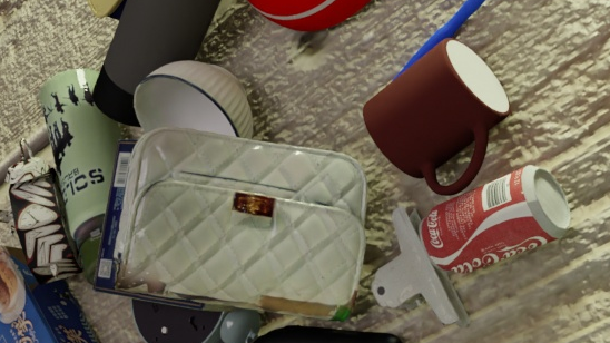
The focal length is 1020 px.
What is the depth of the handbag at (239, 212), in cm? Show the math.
Opposite edges: (117, 223), (365, 223)
True span ~ 19.7 cm
Span in pixels = 365 - 117 = 248 px
Distance from the camera = focal length * true span / span in pixels = 1020 * 19.7 / 248 = 81.0 cm
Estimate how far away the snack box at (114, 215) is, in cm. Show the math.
Opposite edges: (123, 139), (220, 311)
True span ~ 17.6 cm
Span in pixels = sqrt((220 - 123)**2 + (311 - 139)**2) = 197 px
Distance from the camera = focal length * true span / span in pixels = 1020 * 17.6 / 197 = 91.1 cm
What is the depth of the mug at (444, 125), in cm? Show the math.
Opposite edges: (393, 165), (496, 77)
True span ~ 10.1 cm
Span in pixels = sqrt((496 - 393)**2 + (165 - 77)**2) = 135 px
Distance from the camera = focal length * true span / span in pixels = 1020 * 10.1 / 135 = 76.3 cm
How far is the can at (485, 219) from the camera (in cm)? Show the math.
Opposite edges: (426, 251), (564, 193)
True span ~ 10.6 cm
Span in pixels = sqrt((564 - 426)**2 + (251 - 193)**2) = 150 px
Distance from the camera = focal length * true span / span in pixels = 1020 * 10.6 / 150 = 72.1 cm
